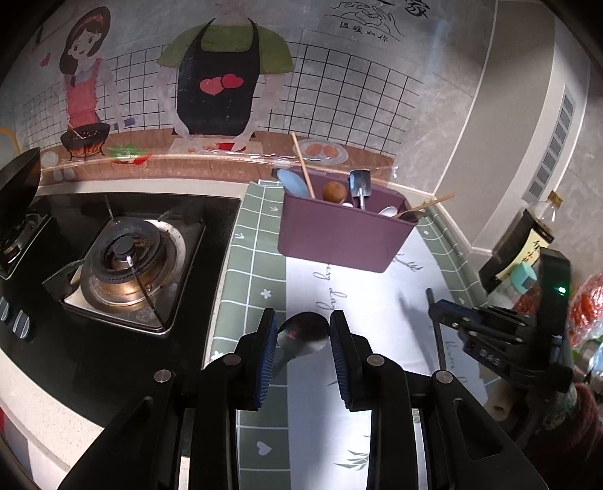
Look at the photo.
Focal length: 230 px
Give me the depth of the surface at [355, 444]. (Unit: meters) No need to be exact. 0.18
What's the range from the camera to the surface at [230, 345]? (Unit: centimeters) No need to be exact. 23
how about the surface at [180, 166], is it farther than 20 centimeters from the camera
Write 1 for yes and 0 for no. 1
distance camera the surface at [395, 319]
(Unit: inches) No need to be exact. 12
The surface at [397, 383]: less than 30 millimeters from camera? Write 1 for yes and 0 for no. 0
